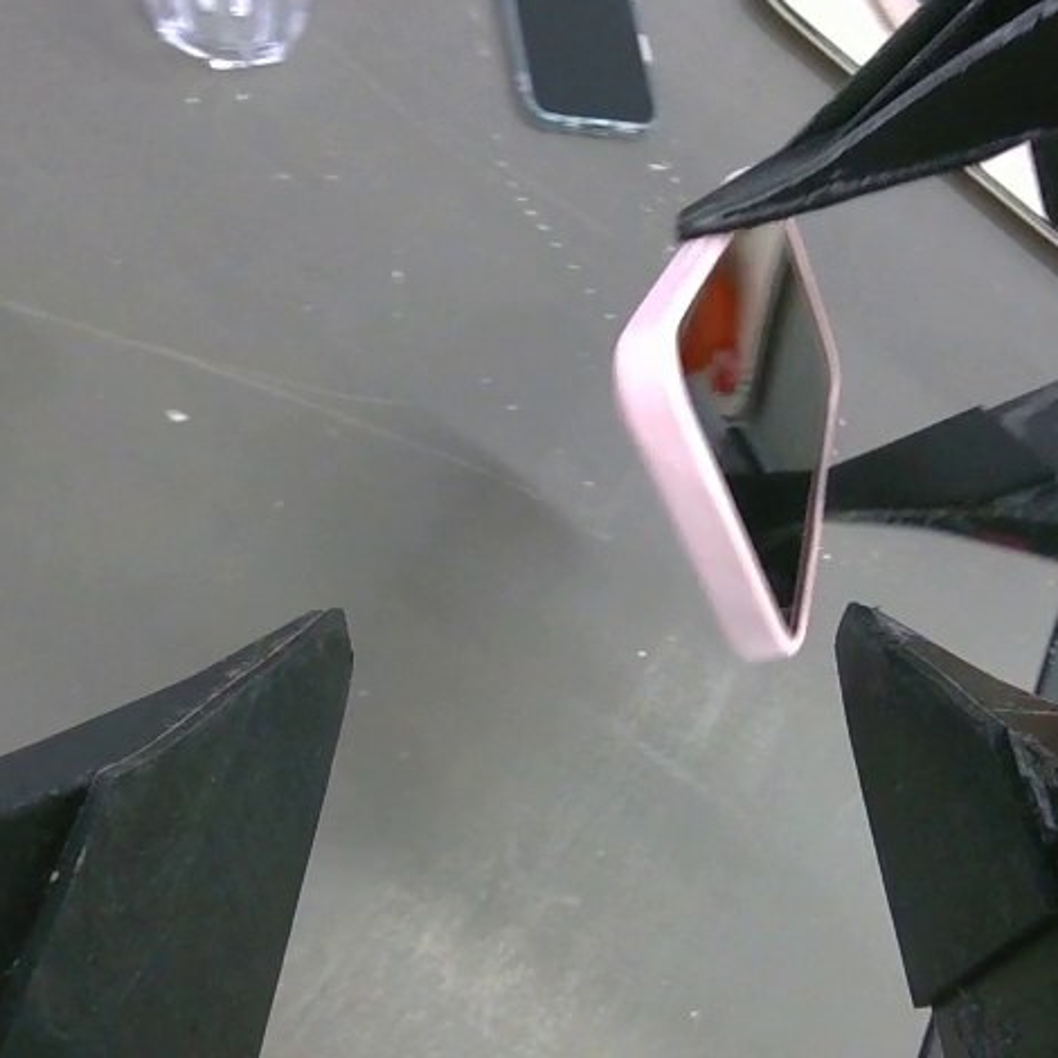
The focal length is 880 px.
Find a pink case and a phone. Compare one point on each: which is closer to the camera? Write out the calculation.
Pink case: at (653, 399), depth ≈ 15.1 cm
Phone: at (723, 359), depth ≈ 18.2 cm
Depths: 15.1 < 18.2
Closer to the camera: pink case
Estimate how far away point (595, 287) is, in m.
0.425
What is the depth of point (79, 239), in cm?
34.6
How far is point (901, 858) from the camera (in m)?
0.118
